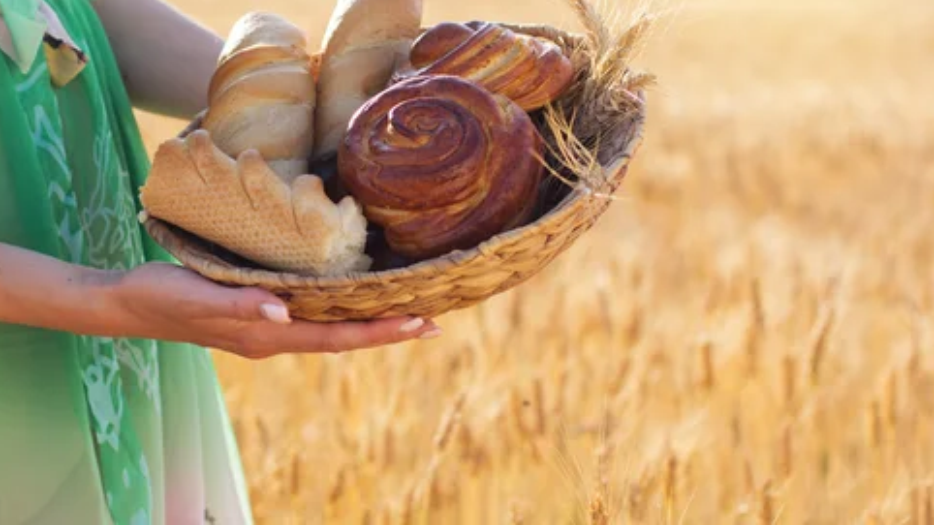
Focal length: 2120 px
* **length of the baguette seen at (254, 210) (millimeters):** 132
* **the swirled pastry seen at (440, 163) real width (millimeters):** 112
